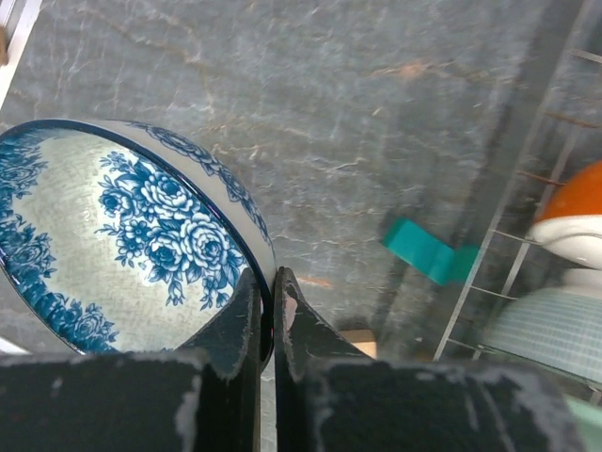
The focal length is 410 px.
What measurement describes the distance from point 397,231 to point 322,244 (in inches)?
2.23

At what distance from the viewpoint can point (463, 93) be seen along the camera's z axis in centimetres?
29.7

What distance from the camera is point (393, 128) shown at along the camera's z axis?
30.0cm

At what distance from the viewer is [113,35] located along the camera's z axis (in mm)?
292

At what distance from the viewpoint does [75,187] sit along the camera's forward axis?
0.512 feet

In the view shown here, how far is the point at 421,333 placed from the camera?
0.32 m

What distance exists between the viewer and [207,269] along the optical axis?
6.65 inches

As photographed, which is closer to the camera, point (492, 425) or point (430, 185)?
point (492, 425)

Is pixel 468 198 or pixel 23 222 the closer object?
pixel 23 222

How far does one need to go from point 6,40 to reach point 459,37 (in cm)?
34.1

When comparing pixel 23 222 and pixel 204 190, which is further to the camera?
pixel 23 222

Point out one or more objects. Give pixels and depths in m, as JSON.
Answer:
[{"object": "blue-and-white floral bowl", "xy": [114, 236], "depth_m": 0.170}]

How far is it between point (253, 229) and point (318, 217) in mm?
182

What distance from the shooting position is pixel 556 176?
0.999 ft

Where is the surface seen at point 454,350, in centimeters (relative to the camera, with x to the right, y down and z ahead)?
(11.7, 9.6, 31.8)

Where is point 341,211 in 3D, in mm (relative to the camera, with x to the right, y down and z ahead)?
(30, -11, 307)

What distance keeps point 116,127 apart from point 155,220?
0.05 meters

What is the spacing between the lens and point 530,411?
0.105 ft
